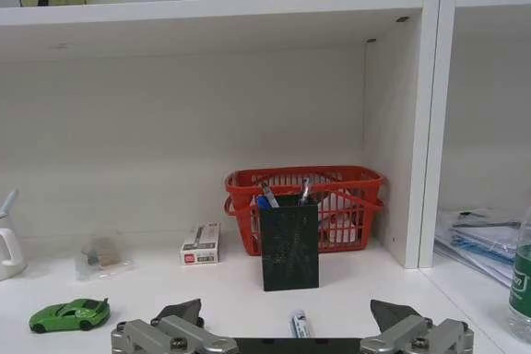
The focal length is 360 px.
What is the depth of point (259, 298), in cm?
44.9
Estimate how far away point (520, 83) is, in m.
0.665
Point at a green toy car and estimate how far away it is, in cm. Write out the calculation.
Position in the image: (69, 313)
Edges: (69, 302), (70, 330)
Apparent span = √((70 - 69)² + (330 - 302)²) = 28 px
Real span ≈ 3.0 cm
Depth = focal length · real span / apparent span = 360 · 3.0 / 28 = 38.6 cm
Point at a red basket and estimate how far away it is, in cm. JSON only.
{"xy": [348, 198], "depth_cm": 52.9}
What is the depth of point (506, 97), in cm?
67.2
